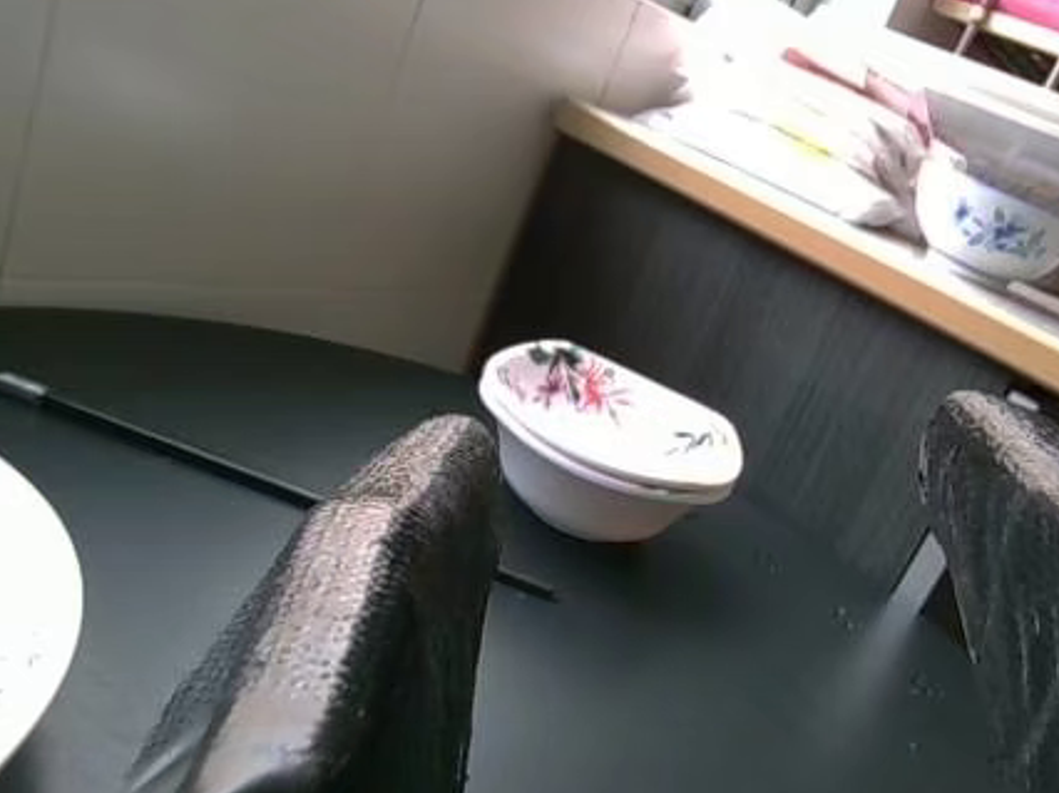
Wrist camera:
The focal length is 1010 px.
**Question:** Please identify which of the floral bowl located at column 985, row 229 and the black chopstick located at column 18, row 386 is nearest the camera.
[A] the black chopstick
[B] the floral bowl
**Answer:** [A] the black chopstick

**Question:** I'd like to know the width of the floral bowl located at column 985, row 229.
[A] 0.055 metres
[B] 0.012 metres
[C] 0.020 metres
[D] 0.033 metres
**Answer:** [A] 0.055 metres

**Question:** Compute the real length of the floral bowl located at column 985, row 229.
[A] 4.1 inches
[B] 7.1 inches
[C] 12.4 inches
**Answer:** [A] 4.1 inches

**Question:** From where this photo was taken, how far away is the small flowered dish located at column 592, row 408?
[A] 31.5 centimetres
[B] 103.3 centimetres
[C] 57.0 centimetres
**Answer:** [C] 57.0 centimetres

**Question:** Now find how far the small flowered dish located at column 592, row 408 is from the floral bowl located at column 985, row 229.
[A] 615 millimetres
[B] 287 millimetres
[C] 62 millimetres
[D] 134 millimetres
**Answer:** [B] 287 millimetres

